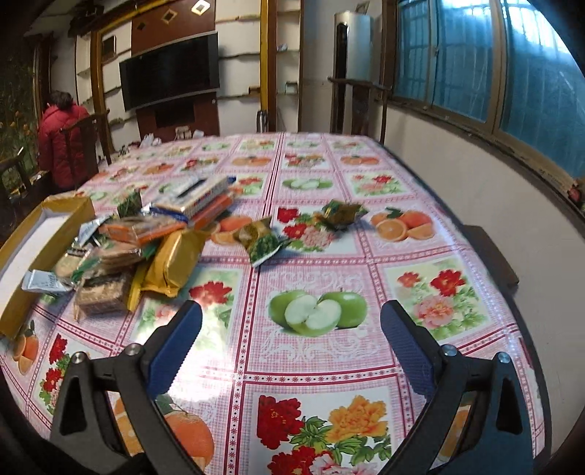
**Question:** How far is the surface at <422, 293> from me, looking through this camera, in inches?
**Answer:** ~7.5 in

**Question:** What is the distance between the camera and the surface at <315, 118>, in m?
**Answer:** ~2.080 m

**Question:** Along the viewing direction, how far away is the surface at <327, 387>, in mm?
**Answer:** ~134 mm

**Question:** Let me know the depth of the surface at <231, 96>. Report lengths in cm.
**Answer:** ~199.3 cm

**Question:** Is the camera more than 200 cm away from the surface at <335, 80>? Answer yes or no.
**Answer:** no

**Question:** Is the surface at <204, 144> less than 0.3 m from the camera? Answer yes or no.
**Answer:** no

